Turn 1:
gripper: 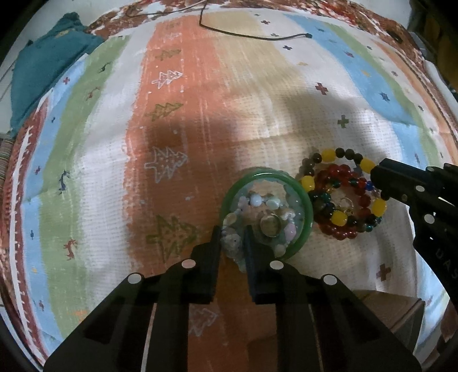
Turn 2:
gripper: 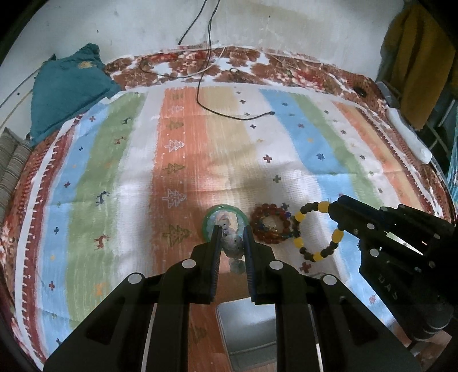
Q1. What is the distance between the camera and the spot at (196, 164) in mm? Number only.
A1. 330

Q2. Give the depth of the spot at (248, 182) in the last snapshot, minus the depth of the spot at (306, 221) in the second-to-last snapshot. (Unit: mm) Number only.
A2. 192

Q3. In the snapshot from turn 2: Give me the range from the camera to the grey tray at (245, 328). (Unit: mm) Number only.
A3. 184

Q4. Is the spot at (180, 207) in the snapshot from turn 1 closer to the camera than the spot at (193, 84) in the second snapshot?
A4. Yes

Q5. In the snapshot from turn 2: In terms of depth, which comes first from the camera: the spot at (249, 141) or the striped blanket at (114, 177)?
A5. striped blanket at (114, 177)

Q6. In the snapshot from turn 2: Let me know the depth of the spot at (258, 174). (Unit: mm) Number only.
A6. 330

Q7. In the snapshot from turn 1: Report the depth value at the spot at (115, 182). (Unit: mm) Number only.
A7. 141

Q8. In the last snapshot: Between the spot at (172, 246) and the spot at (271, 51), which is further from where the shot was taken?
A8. spot at (271, 51)

